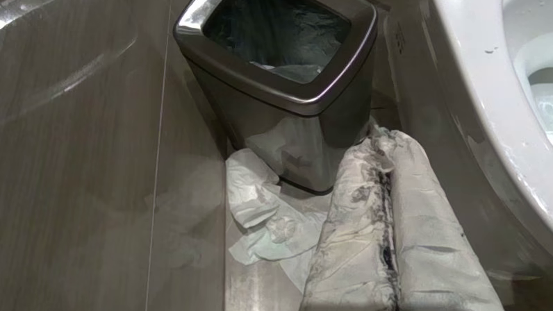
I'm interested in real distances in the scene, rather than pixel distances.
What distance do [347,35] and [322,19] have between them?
48 mm

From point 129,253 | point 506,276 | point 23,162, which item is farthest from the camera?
point 506,276

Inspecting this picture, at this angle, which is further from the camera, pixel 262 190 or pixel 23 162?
pixel 262 190

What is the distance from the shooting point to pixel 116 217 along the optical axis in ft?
1.421

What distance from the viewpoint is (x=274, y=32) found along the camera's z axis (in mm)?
669

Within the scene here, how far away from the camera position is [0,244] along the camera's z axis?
29.3 centimetres

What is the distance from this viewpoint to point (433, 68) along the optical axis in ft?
1.360

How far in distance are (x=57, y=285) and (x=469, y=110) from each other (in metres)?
0.337

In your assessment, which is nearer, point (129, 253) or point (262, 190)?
point (129, 253)

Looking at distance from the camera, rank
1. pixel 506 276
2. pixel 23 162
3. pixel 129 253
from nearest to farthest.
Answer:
pixel 23 162, pixel 129 253, pixel 506 276

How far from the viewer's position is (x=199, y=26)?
57.1 cm

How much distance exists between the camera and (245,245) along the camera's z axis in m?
0.738

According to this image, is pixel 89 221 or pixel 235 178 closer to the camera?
pixel 89 221

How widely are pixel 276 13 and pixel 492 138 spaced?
1.280 feet

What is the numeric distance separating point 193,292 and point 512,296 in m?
0.472

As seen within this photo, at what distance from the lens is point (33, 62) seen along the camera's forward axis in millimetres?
340

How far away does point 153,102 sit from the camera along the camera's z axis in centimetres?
53.7

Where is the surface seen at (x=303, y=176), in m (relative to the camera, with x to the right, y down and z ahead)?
(0.046, 0.033, 0.724)

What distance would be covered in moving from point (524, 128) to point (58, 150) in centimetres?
35.2

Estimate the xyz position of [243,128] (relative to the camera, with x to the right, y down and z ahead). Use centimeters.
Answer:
(-4.5, -3.9, 67.4)

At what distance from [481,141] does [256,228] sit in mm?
456

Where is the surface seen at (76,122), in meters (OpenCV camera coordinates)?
(-0.156, -0.026, 0.383)

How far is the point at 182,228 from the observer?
58.5cm
